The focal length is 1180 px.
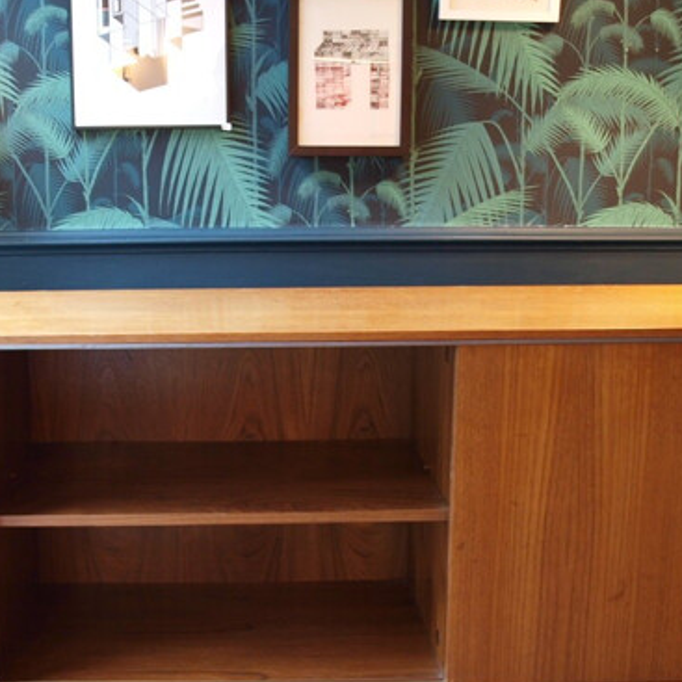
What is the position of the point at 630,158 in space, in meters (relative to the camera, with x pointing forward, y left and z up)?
(2.71, -0.64, 0.40)

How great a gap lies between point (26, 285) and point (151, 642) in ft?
3.17

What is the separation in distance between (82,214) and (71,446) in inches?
24.6

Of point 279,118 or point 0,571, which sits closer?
point 0,571

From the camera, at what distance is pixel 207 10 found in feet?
8.41

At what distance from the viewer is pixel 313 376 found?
230cm

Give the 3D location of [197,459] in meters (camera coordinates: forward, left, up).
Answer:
(2.18, 0.27, -0.22)

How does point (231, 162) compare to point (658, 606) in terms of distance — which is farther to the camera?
point (231, 162)

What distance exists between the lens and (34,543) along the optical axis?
2243mm

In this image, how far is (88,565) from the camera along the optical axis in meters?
2.31

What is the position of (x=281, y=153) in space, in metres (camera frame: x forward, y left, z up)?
(2.64, 0.13, 0.41)

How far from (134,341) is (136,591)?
70cm

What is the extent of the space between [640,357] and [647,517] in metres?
0.26

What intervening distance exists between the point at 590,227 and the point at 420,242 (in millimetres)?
384

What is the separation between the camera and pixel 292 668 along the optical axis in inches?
77.6

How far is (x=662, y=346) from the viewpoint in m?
1.86

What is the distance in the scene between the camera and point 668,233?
8.91 feet

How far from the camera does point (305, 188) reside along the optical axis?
2657mm

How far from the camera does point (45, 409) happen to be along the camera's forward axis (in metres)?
2.26

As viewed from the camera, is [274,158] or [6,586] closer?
[6,586]

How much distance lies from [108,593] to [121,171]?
3.09ft
